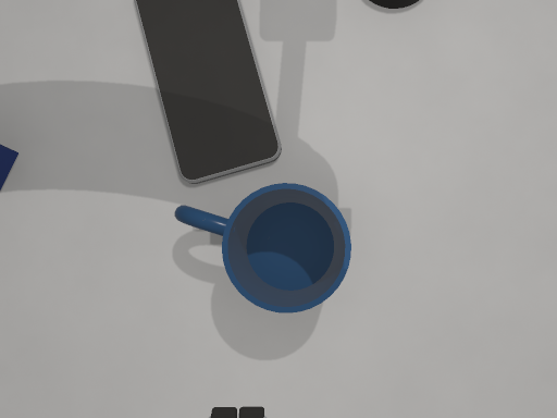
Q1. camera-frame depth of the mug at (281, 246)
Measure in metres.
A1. 0.286 m

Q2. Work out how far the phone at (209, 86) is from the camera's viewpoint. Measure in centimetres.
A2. 29.3 cm

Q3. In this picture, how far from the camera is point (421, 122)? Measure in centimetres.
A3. 29.1 cm

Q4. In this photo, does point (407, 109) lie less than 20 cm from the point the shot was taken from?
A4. no

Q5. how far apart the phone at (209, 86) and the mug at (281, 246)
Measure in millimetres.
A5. 121 mm

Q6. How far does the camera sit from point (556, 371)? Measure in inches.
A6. 10.8 in

